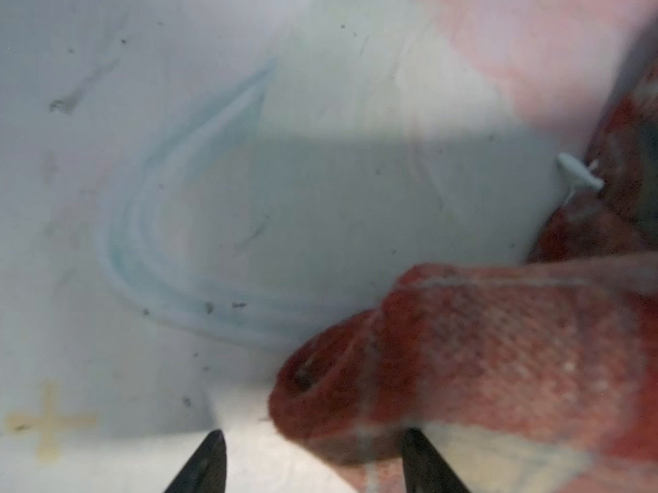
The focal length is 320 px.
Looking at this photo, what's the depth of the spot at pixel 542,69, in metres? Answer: About 0.115 m.
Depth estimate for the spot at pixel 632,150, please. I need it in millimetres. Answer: It's about 118 mm away.
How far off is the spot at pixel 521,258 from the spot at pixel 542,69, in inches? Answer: 2.4 in or so.
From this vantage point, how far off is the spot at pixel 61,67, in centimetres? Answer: Around 8.2 cm.
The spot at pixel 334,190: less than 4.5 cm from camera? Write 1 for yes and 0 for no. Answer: 0
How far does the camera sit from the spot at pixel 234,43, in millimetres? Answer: Close to 91 mm.
